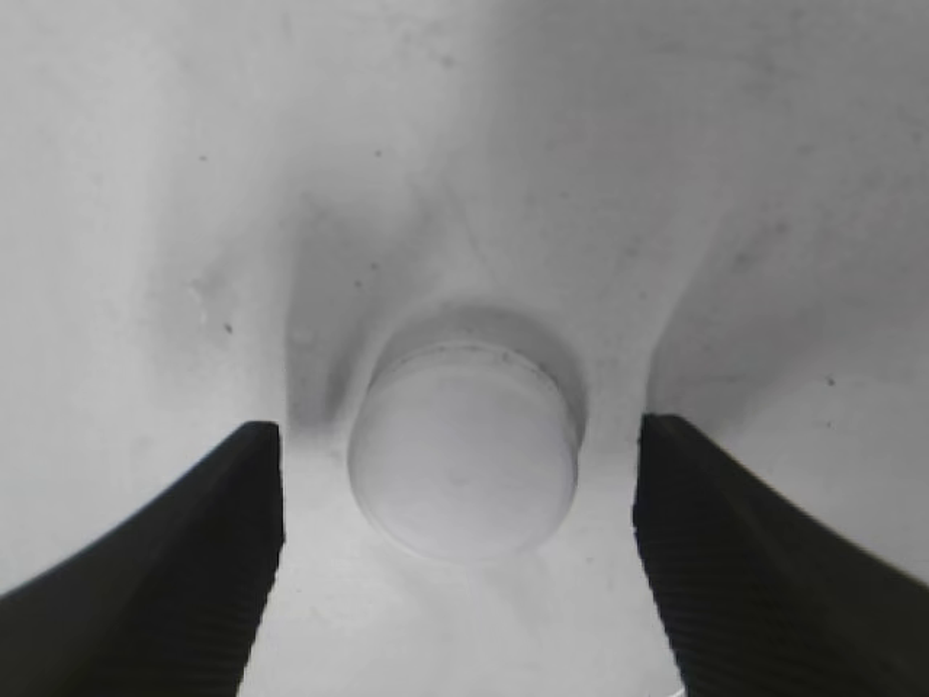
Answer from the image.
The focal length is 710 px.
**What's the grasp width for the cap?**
3.8 centimetres.

